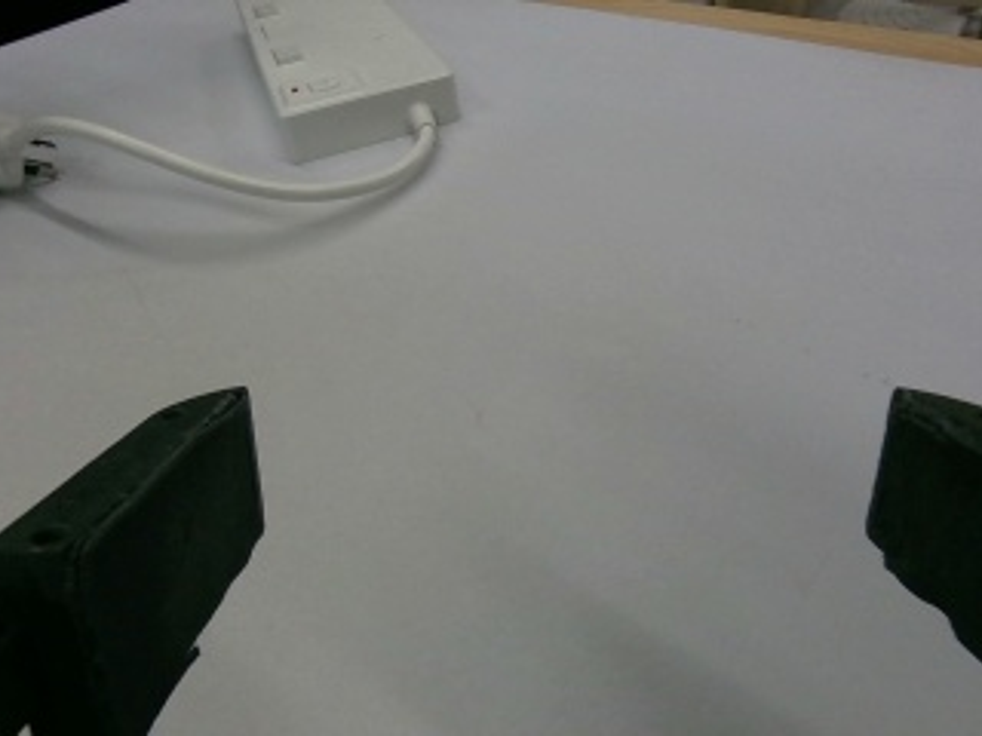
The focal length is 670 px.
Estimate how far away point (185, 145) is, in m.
0.347
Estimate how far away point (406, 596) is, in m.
0.159
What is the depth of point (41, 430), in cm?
21.0
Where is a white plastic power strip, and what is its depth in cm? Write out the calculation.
Position in the image: (348, 62)
Opposite edges: (268, 82), (422, 41)
Size in pixels = √((422 - 268)² + (82 - 41)²) = 159 px
Actual size ≈ 8.2 cm
Depth = focal length × actual size / size in pixels = 670 × 8.2 / 159 = 34.6 cm
